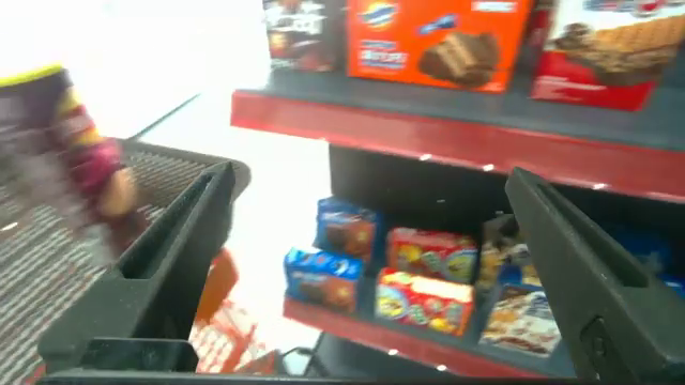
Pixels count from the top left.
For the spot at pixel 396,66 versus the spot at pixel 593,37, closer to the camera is the spot at pixel 593,37.
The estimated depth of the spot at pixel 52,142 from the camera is 0.277 meters.
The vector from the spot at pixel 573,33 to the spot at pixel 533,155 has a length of 0.120 meters.
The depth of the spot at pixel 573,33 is 0.322 meters.
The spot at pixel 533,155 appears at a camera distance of 0.323 meters.
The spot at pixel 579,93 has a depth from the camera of 0.348 meters.
